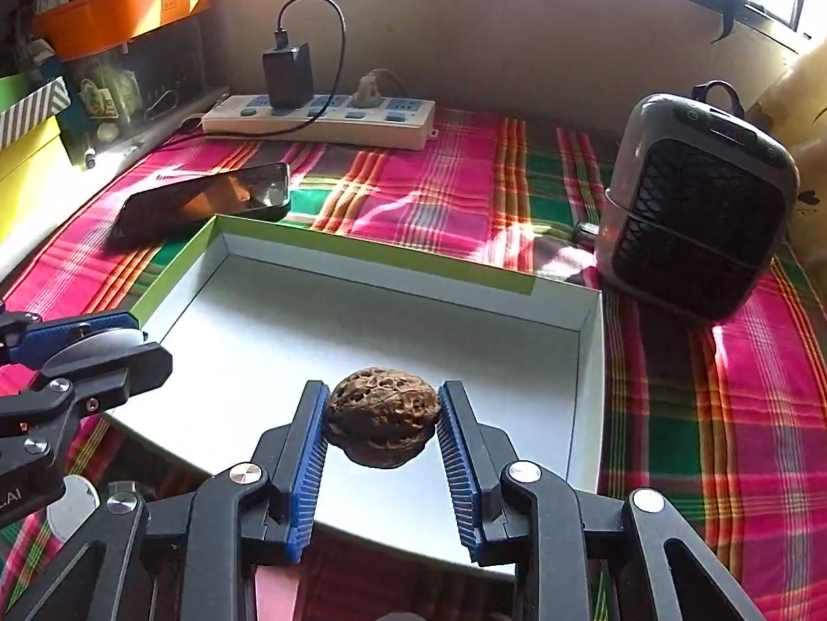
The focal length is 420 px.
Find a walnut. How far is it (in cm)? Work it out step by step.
Pixel: (380, 413)
Opposite edges: (328, 401), (433, 433)
Apparent size = sqrt((433 - 328)^2 + (433 - 401)^2) = 110 px
Physical size ≈ 2.9 cm
Depth = focal length * physical size / apparent size = 420 * 2.9 / 110 = 11.1 cm
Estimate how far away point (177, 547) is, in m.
0.063
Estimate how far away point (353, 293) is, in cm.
25.5
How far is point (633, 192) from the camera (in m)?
0.202
